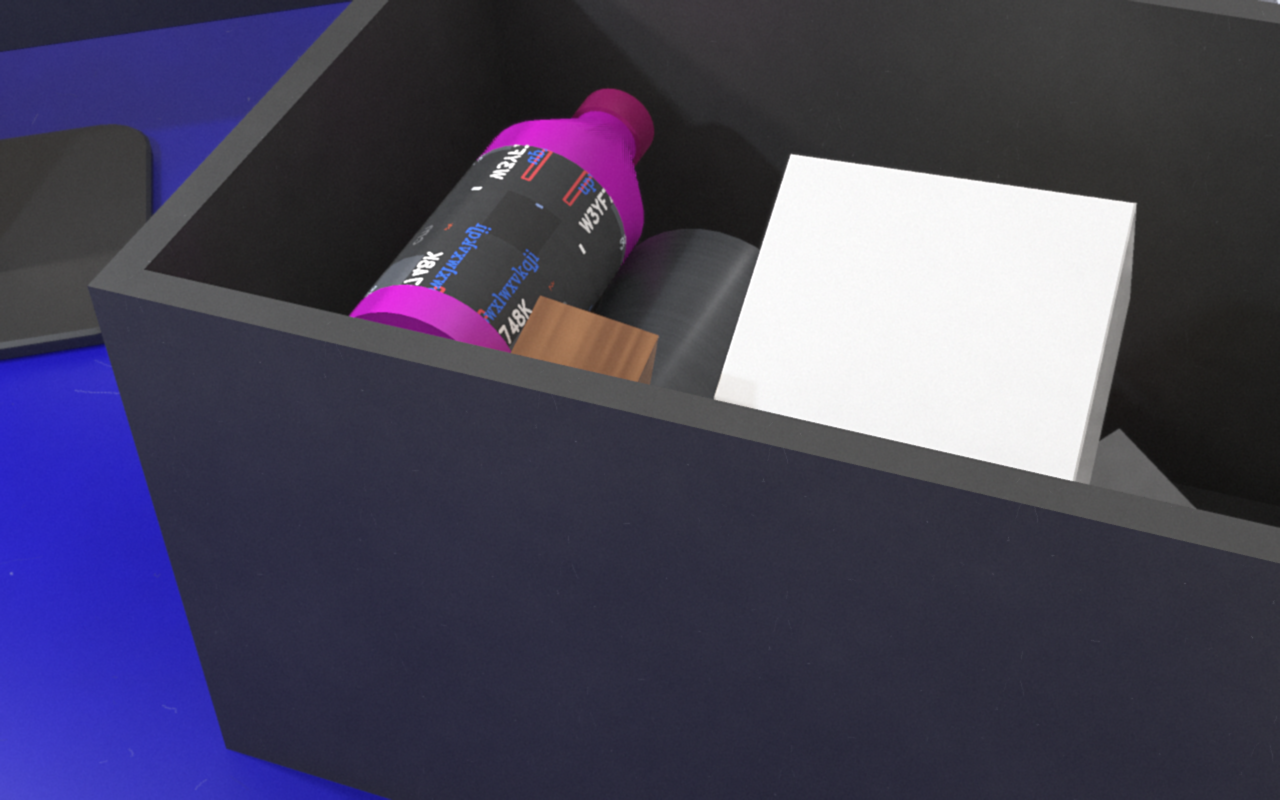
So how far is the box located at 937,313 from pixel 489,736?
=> 0.206 m
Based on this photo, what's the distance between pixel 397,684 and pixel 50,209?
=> 0.423 m
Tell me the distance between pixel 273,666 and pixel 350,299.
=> 0.137 m
